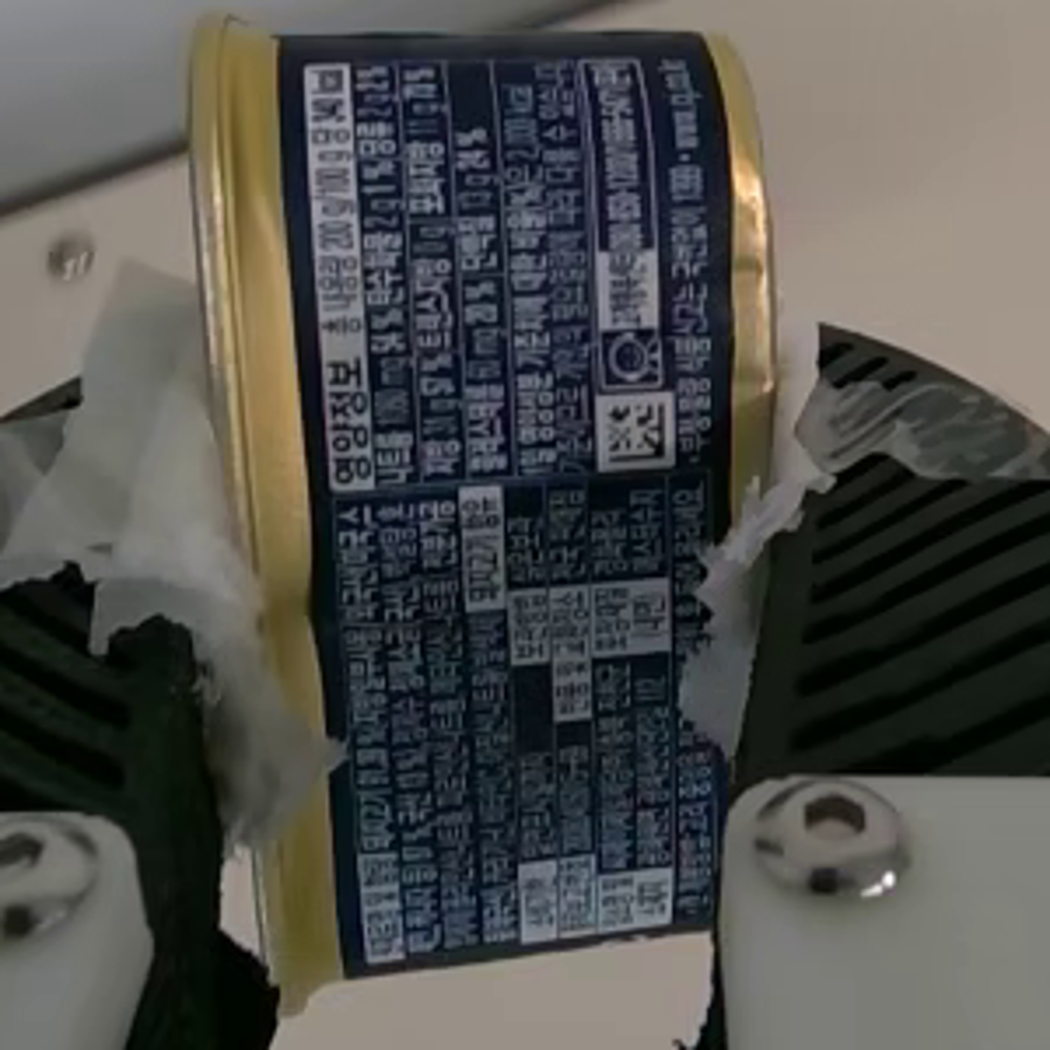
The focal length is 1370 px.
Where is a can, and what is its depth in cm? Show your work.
Position in the image: (488, 250)
Endpoints: (464, 37), (552, 946)
Apparent size = sqrt((552 - 464)**2 + (946 - 37)**2) = 913 px
Actual size ~ 7.8 cm
Distance = focal length * actual size / apparent size = 1370 * 7.8 / 913 = 11.7 cm
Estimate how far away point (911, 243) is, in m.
0.384
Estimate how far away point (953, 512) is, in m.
0.103
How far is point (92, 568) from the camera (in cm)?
9.6
